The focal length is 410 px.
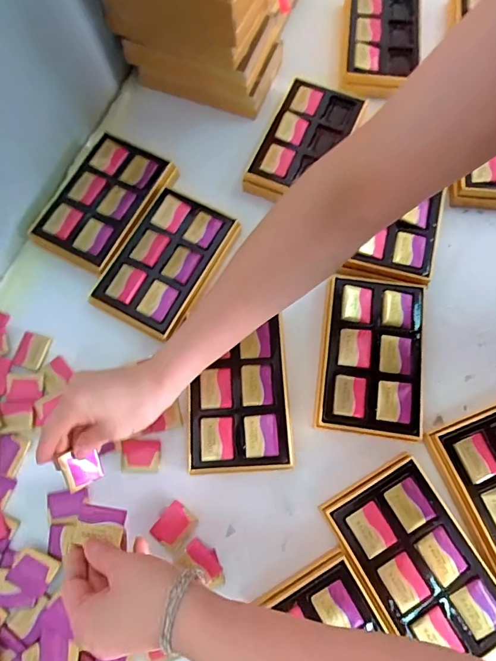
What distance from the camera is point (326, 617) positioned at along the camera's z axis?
360mm

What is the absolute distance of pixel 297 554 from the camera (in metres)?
0.407

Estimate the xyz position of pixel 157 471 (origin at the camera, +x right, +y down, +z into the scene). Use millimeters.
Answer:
(-93, 146, 421)

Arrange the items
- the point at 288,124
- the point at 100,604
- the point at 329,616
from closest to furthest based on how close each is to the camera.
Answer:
the point at 100,604 < the point at 329,616 < the point at 288,124

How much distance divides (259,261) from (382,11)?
0.489 m

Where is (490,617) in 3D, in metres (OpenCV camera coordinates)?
(0.208, 0.247, 0.351)

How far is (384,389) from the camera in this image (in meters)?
0.413

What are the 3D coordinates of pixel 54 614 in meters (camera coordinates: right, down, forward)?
(-0.181, 0.266, 0.381)

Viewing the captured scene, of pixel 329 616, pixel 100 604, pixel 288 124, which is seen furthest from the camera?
pixel 288 124

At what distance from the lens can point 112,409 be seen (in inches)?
12.81

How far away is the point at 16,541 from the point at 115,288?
0.898 feet

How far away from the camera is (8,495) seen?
41.8 centimetres

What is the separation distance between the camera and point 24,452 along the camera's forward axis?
42.9 cm

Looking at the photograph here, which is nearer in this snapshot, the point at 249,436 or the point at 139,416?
the point at 139,416

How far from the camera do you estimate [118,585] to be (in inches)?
11.72

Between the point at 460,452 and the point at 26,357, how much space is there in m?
0.469

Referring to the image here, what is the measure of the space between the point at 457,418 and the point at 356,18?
0.543 meters

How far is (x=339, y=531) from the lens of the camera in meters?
0.378

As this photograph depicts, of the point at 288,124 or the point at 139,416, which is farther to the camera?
the point at 288,124

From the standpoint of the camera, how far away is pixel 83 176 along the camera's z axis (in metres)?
0.490

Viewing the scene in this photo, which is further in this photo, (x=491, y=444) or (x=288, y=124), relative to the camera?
(x=288, y=124)

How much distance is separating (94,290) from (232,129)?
0.934ft

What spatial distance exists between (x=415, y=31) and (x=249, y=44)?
0.251 m
